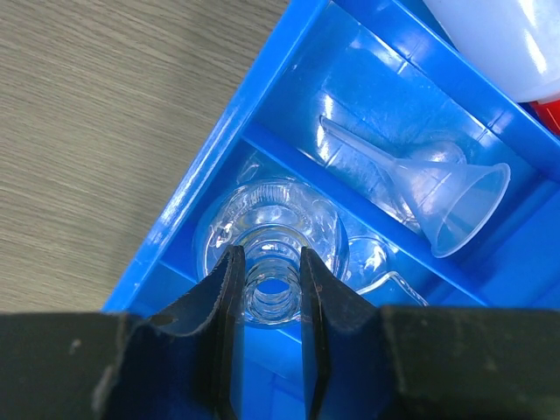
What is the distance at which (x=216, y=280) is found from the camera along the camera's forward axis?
0.10 m

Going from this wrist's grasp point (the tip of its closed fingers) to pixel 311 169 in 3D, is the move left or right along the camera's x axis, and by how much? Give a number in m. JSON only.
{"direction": "right", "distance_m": 0.021}

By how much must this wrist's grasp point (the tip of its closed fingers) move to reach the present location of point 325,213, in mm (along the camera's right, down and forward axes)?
(25, -17, 18)

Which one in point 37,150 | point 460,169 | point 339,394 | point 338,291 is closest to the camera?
point 339,394

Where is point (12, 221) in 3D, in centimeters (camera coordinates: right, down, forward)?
(-19.5, 0.7, 24.7)

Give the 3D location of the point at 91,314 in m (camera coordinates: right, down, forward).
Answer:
(-0.019, 0.010, 0.034)

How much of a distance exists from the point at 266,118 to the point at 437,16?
10.8 cm

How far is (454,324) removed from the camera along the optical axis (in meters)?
0.03

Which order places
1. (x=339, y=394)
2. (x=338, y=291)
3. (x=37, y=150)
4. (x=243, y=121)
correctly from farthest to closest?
(x=37, y=150) → (x=243, y=121) → (x=338, y=291) → (x=339, y=394)

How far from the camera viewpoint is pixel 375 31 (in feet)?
0.64

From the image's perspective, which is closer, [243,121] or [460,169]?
[243,121]

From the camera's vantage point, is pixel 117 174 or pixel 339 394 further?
pixel 117 174

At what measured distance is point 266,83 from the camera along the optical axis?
0.13m

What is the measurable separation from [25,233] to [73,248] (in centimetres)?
3.5

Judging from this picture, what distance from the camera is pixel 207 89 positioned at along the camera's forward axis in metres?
0.21

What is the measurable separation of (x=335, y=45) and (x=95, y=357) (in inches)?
8.11

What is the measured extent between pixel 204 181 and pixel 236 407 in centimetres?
8.5

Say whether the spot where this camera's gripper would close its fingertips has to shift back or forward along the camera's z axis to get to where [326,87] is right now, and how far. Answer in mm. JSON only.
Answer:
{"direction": "forward", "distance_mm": 57}

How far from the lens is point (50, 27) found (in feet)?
0.66

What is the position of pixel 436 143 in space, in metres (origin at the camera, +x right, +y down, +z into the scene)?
(0.099, -0.043, 0.218)

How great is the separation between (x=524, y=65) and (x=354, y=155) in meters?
0.10

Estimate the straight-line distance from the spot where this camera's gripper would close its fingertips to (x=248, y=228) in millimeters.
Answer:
18

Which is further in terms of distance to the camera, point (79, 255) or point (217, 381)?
point (79, 255)

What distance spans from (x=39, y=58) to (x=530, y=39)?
26.5 cm

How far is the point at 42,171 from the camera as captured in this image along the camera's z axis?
0.765 feet

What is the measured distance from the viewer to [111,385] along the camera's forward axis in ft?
0.11

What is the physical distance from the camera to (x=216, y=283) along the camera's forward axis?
0.10 meters
